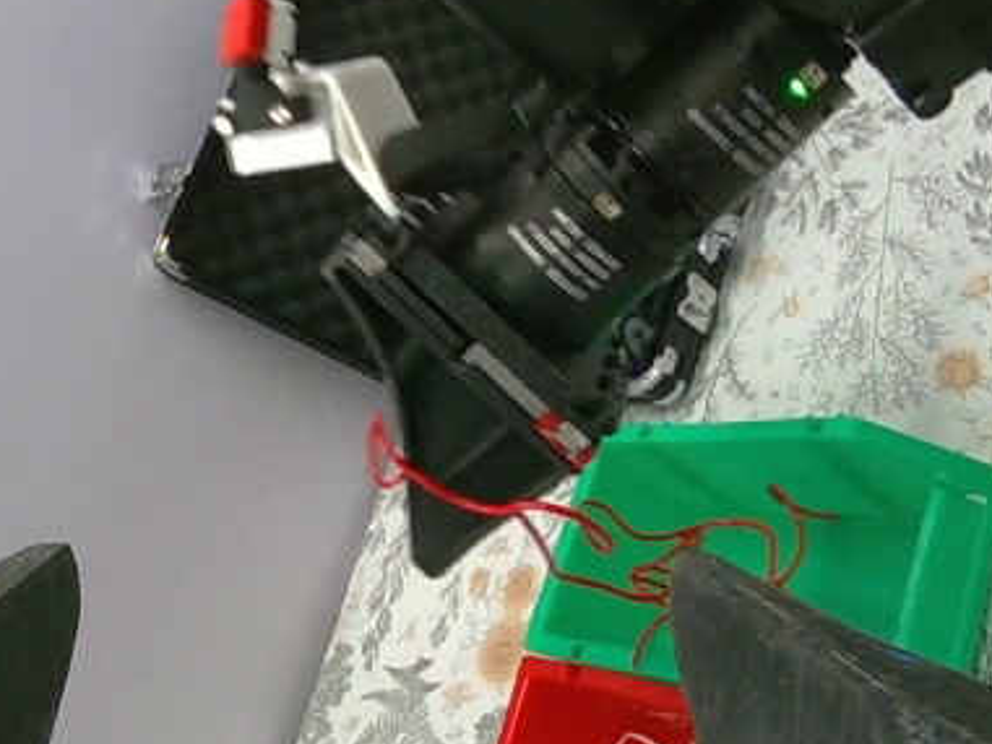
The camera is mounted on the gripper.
Q1. How far is the green tray at (852, 466) from my fingertips, in cm?
A1. 34.3

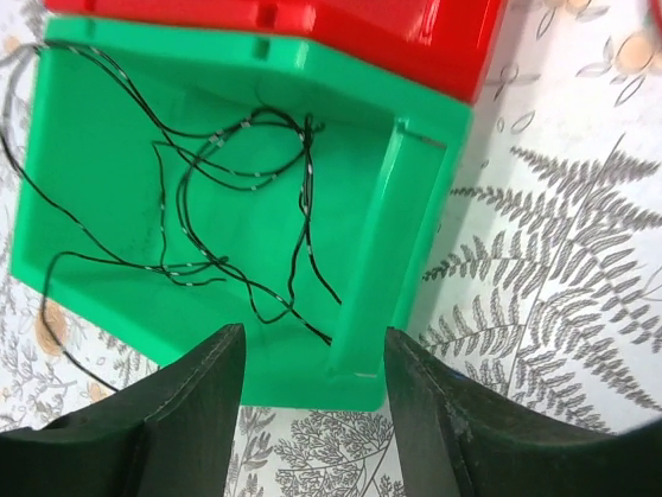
Q2. How far is the red bin at (431, 38) from my fingertips, in cm?
A2. 10.4

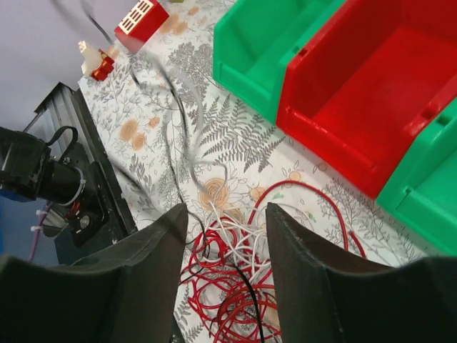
Q3. How far is the green tray at (260, 35) from my fingertips, in cm?
A3. 27.9

